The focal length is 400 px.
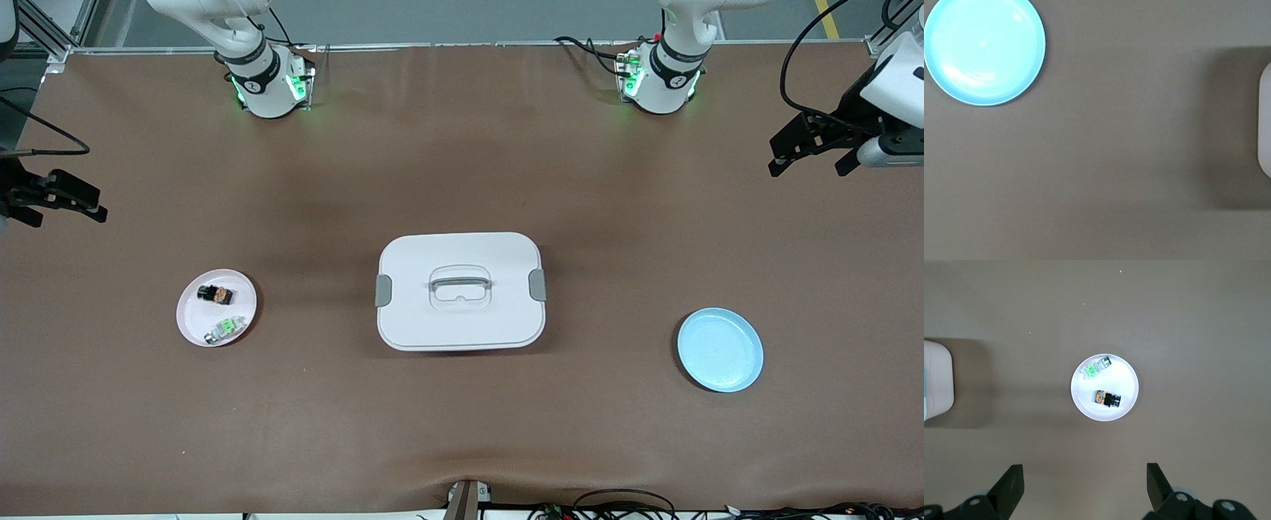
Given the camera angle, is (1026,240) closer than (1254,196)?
Yes

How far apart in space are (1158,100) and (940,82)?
0.339 meters

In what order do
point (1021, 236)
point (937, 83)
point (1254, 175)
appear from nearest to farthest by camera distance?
point (937, 83) → point (1021, 236) → point (1254, 175)

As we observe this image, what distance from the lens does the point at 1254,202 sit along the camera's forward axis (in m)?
0.668

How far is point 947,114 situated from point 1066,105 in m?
0.188

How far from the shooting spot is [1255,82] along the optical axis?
25.98 inches

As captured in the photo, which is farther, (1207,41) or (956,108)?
(1207,41)

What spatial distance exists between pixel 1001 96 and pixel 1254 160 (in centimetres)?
41.2

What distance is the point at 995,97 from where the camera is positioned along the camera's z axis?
59.5 centimetres

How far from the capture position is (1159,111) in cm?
64.2

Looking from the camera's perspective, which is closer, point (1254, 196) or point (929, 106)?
point (929, 106)

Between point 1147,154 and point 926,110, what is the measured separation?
35.5 centimetres

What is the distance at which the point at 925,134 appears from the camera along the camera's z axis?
59.3cm

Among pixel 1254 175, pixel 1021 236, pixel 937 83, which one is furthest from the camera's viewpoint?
pixel 1254 175

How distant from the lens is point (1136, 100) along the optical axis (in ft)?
2.086

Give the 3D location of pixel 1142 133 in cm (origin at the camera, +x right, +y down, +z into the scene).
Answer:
(6.9, 0.6, 63.9)

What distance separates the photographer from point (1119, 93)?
2.072ft

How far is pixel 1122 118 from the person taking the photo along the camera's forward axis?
2.081 ft

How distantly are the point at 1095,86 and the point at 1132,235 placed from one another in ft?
0.806

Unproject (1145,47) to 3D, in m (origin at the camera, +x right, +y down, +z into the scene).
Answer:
(0.073, -0.128, 0.634)

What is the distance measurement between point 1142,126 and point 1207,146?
10.9cm

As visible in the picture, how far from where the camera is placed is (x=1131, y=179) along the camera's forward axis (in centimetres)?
64.0

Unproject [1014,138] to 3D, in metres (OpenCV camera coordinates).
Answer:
(-0.130, 0.014, 0.612)
